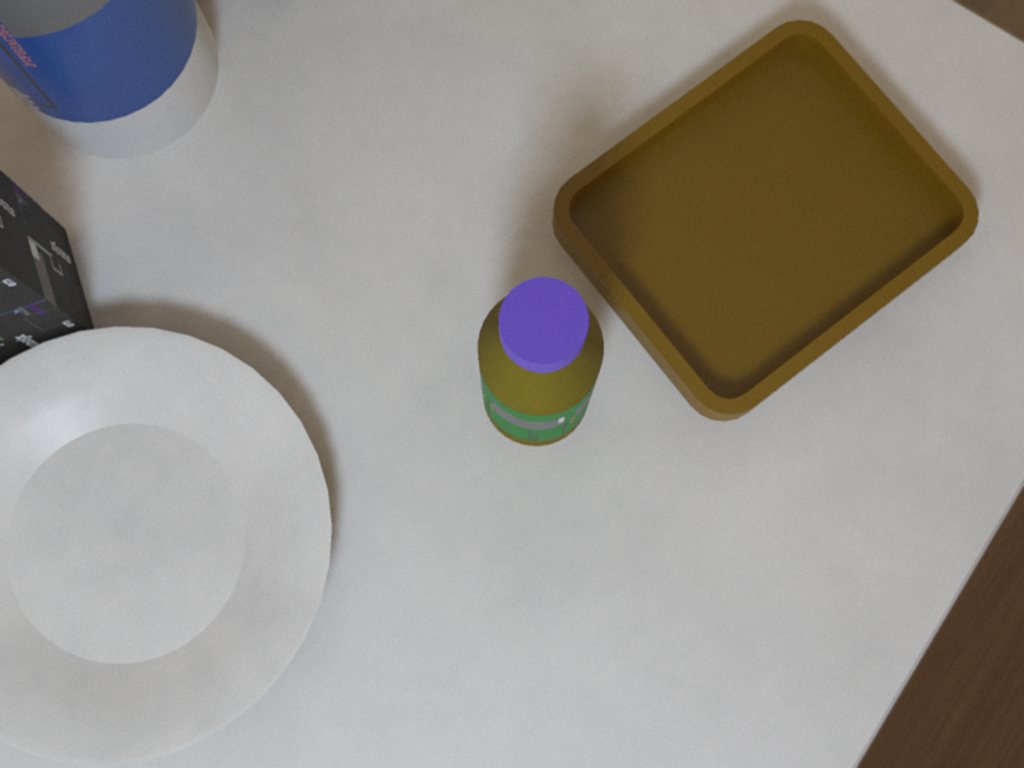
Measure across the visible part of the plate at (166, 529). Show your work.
True size ≈ 17.2 cm
Endpoints: (166, 331), (166, 753)
Size in pixels = 753 - 331 = 422 px
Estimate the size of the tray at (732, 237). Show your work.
True size ≈ 15.6 cm
Endpoints: (624, 322), (898, 109)
Size in pixels = √((898 - 624)² + (322 - 109)²) = 347 px
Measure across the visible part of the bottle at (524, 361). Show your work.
True size ≈ 4.5 cm
Endpoints: (478, 361), (602, 361)
Size in pixels = 602 - 478 = 124 px
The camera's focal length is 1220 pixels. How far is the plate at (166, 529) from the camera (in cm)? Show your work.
Depth = focal length · true size / size in pixels = 1220 · 17.2 / 422 = 49.7 cm
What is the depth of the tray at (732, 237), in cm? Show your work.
Depth = focal length · true size / size in pixels = 1220 · 15.6 / 347 = 54.8 cm
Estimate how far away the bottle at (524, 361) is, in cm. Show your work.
Depth = focal length · true size / size in pixels = 1220 · 4.5 / 124 = 44.3 cm
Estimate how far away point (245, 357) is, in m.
0.536
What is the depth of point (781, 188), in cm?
54.9
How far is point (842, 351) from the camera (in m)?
0.537
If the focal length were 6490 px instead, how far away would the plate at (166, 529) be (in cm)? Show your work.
Depth = focal length · true size / size in pixels = 6490 · 17.2 / 422 = 264.5 cm
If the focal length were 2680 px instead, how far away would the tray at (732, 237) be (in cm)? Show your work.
Depth = focal length · true size / size in pixels = 2680 · 15.6 / 347 = 120.5 cm
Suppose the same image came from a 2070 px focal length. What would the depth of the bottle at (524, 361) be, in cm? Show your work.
Depth = focal length · true size / size in pixels = 2070 · 4.5 / 124 = 75.1 cm
